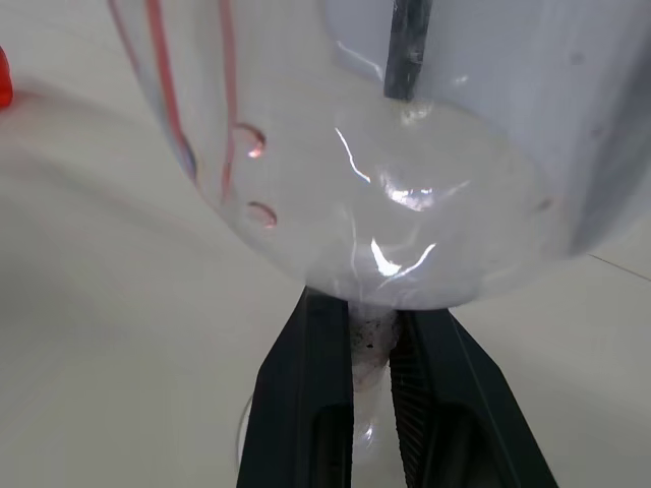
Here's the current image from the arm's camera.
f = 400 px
**Roughly how far is the point at x=425, y=316 from the point at x=512, y=400 in the actual scene (centimetres)?**
1.8cm

**How far is the point at x=414, y=417 from where the picture was taken (centimetres)?**
6.7cm

**How far does the point at x=440, y=346 lie from the point of view of this shot (centimetres)?**
6.6cm

**What's the as-the-crow-flies distance from the point at x=358, y=343 to the point at x=440, y=346 (centimetres)?**
1.6cm

**How much distance separates the camera from the point at x=431, y=350 (centimetres)?**
6.5cm

**How far does the camera sit from the point at x=487, y=363 (centimetres)?**
6.6cm

